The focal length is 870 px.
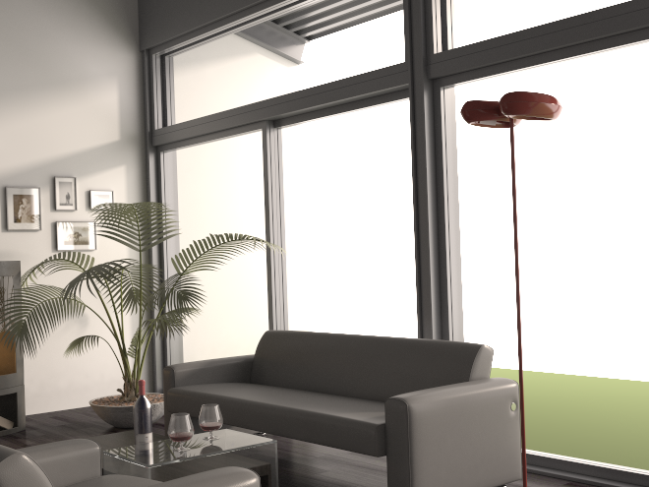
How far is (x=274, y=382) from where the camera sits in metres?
5.52

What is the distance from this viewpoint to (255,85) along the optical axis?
8529 millimetres

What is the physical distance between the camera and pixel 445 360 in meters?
4.57

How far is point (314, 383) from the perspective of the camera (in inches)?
206

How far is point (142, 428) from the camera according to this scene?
4090 millimetres

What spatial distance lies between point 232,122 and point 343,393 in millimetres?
2583

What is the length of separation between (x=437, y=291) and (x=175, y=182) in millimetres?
3330

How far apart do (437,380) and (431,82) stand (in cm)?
181

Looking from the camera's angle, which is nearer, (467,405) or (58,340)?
(467,405)

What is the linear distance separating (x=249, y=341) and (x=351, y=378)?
3462 millimetres

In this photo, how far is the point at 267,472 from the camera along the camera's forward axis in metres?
3.94

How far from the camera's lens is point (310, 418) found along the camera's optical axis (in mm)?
4292

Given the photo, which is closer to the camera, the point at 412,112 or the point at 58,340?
the point at 412,112

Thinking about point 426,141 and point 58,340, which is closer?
point 426,141

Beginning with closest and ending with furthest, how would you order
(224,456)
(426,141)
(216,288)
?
(224,456) → (426,141) → (216,288)

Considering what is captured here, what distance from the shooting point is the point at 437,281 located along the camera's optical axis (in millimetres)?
5234

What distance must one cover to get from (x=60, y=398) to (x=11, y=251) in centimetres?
128

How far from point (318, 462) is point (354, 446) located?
40.4 inches

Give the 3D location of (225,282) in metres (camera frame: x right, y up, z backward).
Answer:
(-0.94, -0.37, -8.20)

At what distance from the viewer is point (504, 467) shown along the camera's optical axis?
4.33m

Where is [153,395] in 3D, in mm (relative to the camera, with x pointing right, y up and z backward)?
(-1291, -1154, -6508)

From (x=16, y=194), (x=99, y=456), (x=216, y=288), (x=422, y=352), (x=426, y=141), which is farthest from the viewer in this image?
(x=216, y=288)

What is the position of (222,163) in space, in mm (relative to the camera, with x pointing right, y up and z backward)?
(-967, 755, -8229)
